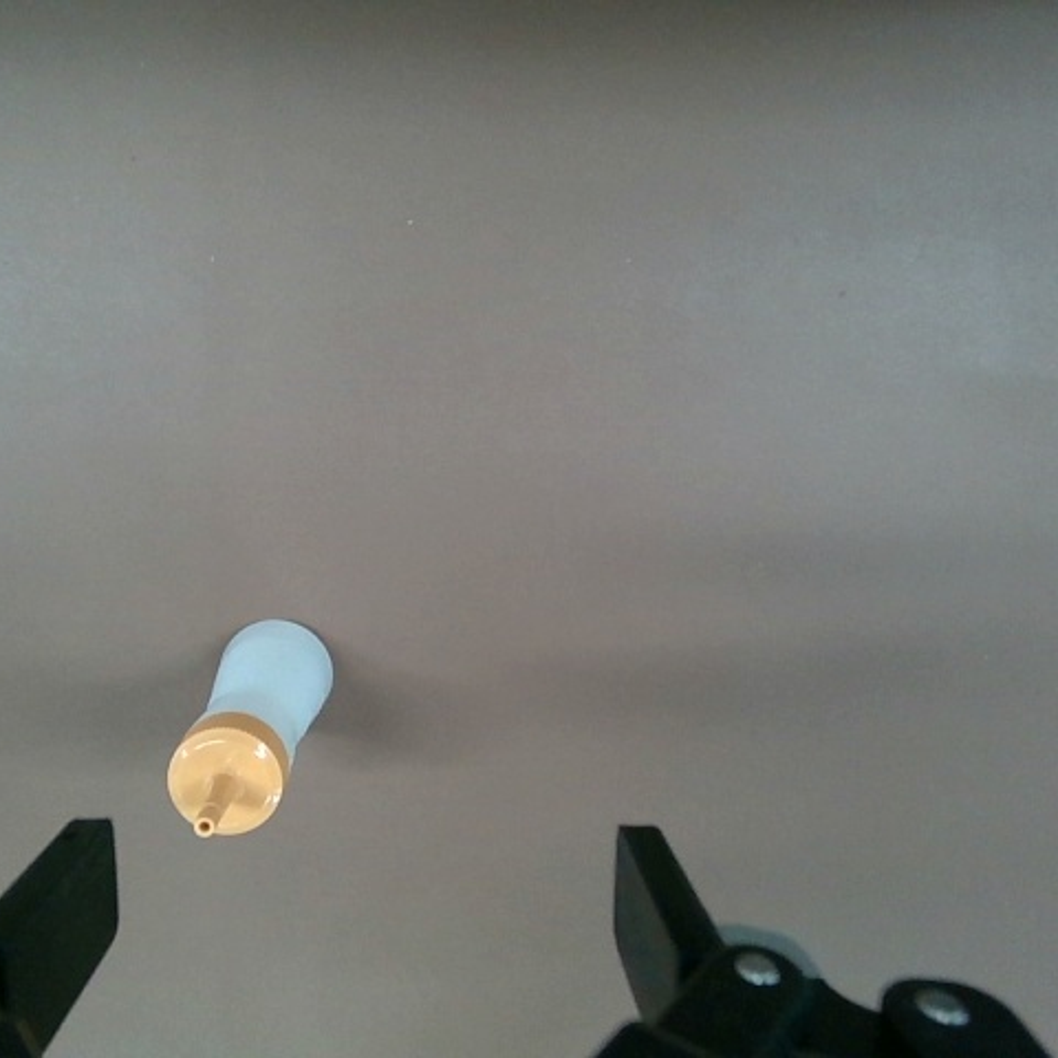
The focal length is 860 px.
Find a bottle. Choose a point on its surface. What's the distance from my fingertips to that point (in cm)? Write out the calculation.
Where the fingertips would meet: at (372, 843), depth ~ 16.4 cm
Bottle: at (230, 770), depth ~ 38.2 cm
Forward = object depth - fingertip depth = 38.2 - 16.4 = 21.8 cm
Right of the fingertips ~ -7.8 cm
Down from the fingertips ~ 4.7 cm
Distance = sqrt(forward**2 + right**2 + down**2) = sqrt(21.8**2 + (-7.8)**2 + 4.7**2) = 23.6 cm
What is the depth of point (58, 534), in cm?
52.5
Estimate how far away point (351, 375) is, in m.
0.509
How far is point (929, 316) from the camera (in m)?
0.506
